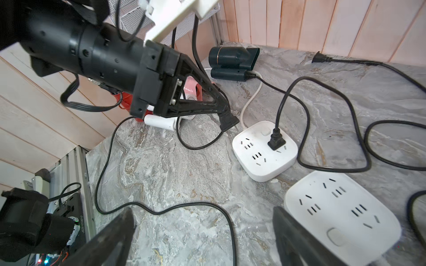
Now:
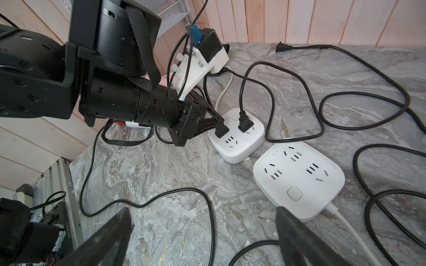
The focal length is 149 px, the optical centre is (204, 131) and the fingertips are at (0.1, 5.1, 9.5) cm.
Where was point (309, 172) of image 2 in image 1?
[354, 214]
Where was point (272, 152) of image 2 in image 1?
[308, 181]
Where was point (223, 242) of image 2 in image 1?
out of view
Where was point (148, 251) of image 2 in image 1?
[163, 264]
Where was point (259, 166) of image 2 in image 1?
[292, 195]
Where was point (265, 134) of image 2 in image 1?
[297, 156]
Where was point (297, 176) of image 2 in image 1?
[340, 216]
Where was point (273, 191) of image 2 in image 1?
[310, 228]
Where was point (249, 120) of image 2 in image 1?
[282, 138]
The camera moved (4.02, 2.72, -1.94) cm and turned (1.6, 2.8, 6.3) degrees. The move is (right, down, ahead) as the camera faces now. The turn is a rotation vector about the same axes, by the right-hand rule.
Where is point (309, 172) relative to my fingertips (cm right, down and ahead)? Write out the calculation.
Same point in image 1: (354, 214)
Lens distortion: small
Corrected for the turn = (354, 214) rotated by (-1.6, -2.8, -6.3) degrees = (350, 199)
Parallax in x = 350 - 309 = 41 px
Pixels from centre = 350 - 204 = 146 px
Depth = (focal length × move right - pixels from centre × move ahead) / parallax = (149 × 4.02 - 146 × (-1.94)) / 41 = (598.98 - (-283.24)) / 41 = 882.22 / 41 = 21.5 cm
Right of the camera ≈ 15.2 cm
Down from the camera ≈ 5.6 cm
Offset = (right, down, depth) - fingertips = (15.2, 5.6, 21.5) - (0.1, 5.1, 9.5) = (15.1, 0.5, 12.0) cm
Between the fingers? no
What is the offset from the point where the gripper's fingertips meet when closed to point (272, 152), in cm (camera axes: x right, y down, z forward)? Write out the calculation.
Same point in image 1: (308, 181)
Lens distortion: small
Corrected for the turn = (308, 181) rotated by (-1.6, -2.8, -6.3) degrees = (303, 173)
Parallax in x = 303 - 272 = 31 px
Pixels from centre = 303 - 204 = 99 px
Depth = (focal length × move right - pixels from centre × move ahead) / parallax = (149 × 4.02 - 99 × (-1.94)) / 31 = (598.98 - (-192.06)) / 31 = 791.04 / 31 = 25.5 cm
Right of the camera ≈ 11.6 cm
Down from the camera ≈ 3.4 cm
Offset = (right, down, depth) - fingertips = (11.6, 3.4, 25.5) - (0.1, 5.1, 9.5) = (11.5, -1.7, 16.0) cm
Between the fingers? no
